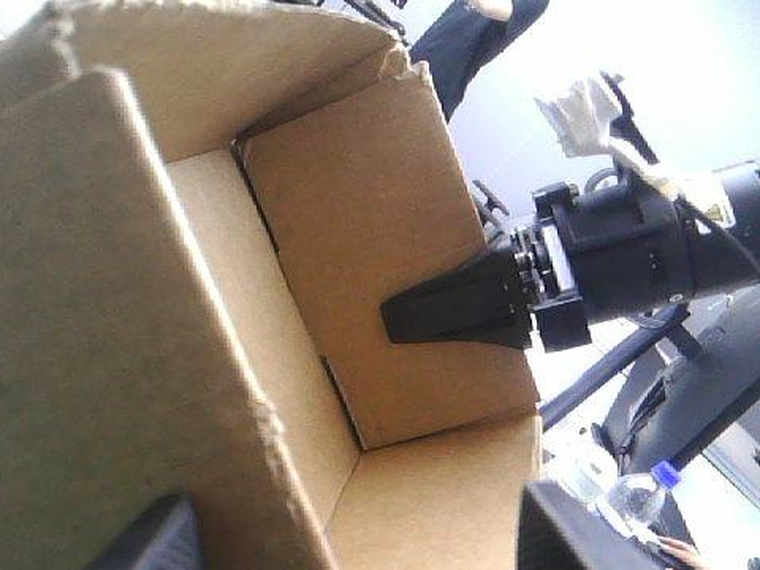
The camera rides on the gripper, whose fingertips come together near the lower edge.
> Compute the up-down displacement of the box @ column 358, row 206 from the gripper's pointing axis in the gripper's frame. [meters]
Up: 0.006m
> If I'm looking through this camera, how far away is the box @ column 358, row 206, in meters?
0.342m
